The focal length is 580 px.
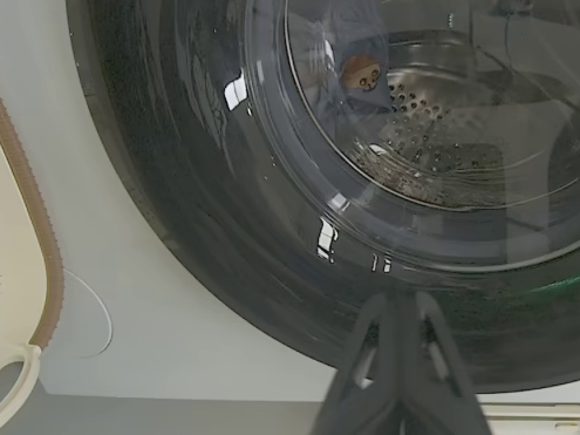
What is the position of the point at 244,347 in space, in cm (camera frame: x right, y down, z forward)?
(-3.7, 11.0, 50.1)

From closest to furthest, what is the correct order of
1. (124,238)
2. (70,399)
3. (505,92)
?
(505,92) < (124,238) < (70,399)

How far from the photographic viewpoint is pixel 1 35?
418 millimetres

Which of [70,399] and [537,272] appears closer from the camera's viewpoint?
[537,272]

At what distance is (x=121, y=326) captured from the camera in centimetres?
53.0

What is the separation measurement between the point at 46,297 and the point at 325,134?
238 millimetres

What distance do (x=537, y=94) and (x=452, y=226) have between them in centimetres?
11.0

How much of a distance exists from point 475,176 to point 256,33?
0.567 feet

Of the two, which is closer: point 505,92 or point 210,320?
point 505,92

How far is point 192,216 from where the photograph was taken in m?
0.403

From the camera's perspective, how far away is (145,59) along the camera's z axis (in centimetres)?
36.2

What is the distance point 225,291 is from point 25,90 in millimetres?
196

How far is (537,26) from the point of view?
33.0 centimetres

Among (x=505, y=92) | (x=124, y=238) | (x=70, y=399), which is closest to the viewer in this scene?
(x=505, y=92)

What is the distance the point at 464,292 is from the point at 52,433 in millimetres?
476

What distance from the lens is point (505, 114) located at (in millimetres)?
359

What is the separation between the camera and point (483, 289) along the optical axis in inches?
15.07

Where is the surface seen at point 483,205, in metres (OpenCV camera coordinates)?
(0.134, -0.007, 0.384)

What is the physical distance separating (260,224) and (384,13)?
0.162m

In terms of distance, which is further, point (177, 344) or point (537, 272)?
point (177, 344)

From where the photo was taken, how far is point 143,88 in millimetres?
372

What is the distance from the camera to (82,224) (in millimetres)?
483

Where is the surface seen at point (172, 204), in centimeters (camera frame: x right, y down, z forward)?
(-7.6, -0.8, 40.3)
